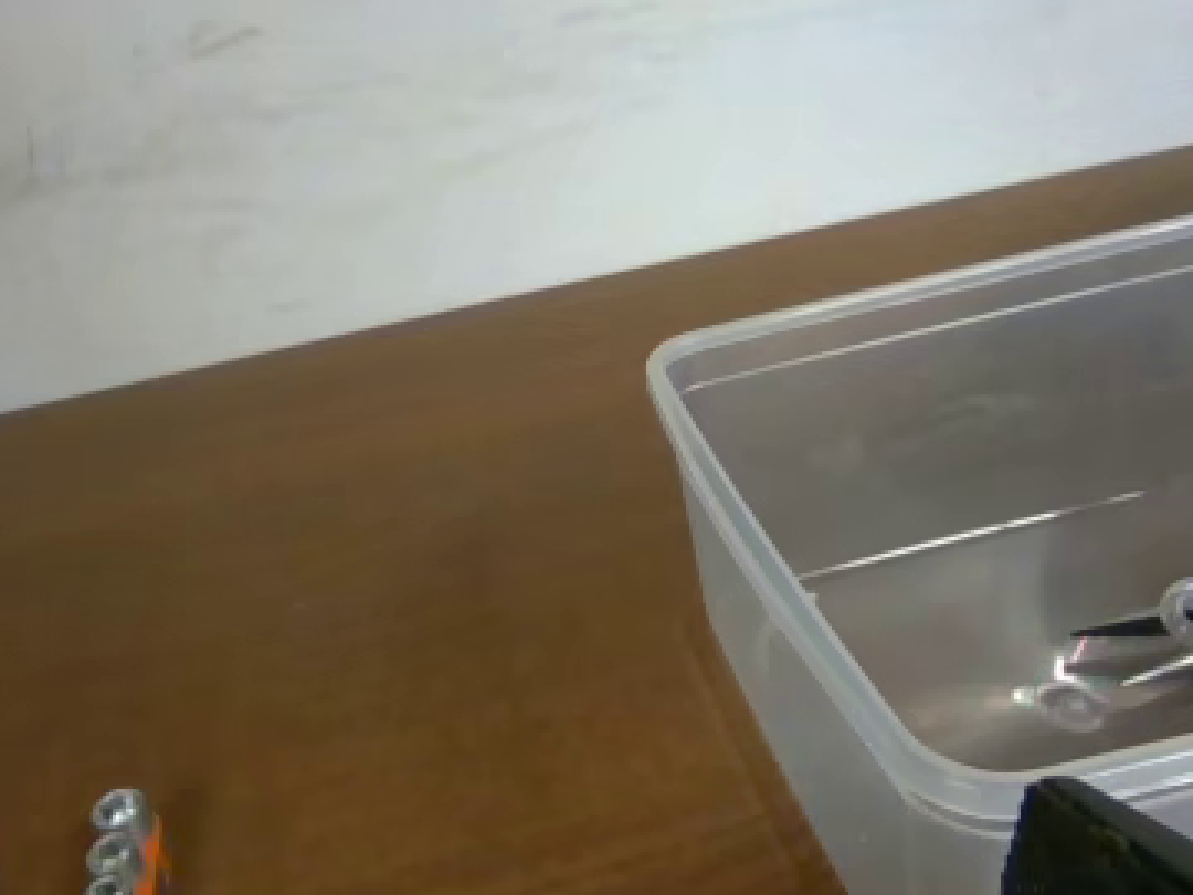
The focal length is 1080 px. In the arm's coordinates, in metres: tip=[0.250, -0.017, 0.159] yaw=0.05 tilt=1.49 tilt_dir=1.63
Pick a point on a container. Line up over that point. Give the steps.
Container: pixel (972, 439)
Where the gripper would land: below the image
Gap right in the image ≈ 0.136 m
Gap up in the image ≈ 0.243 m
Image right, in the arm's axes = (cos(yaw), sin(yaw)) = (cos(0.05), sin(0.05)) = (0.999, 0.050)
Image up, in the arm's axes = (-sin(yaw), cos(yaw)) = (-0.050, 0.999)
Move = gap right × image right + gap up × image up = 0.136 × (0.999, 0.050) + 0.243 × (-0.050, 0.999) = (0.124, 0.250) m
New position = tip + move = (0.250, -0.017) + (0.124, 0.250) = (0.374, 0.233) m
Length of the move = √(0.124² + 0.250²) = 0.279 m
Already lined up (within 0.02 m)? 0.279 ≥ 0.02, so no
